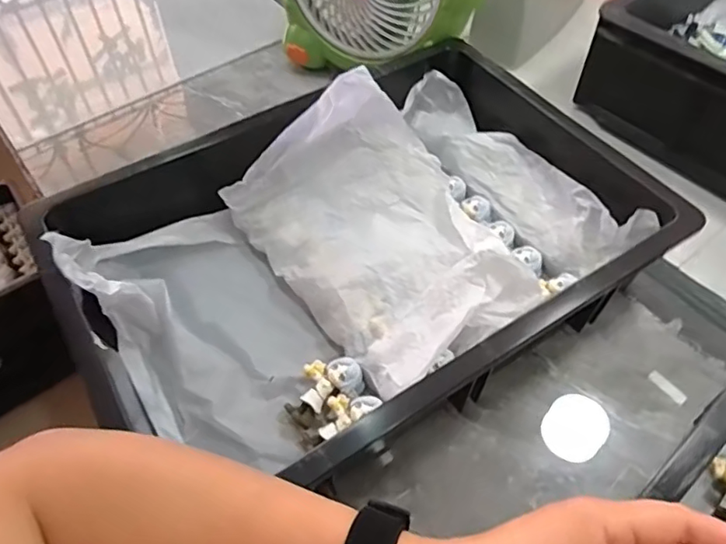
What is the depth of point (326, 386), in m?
0.420
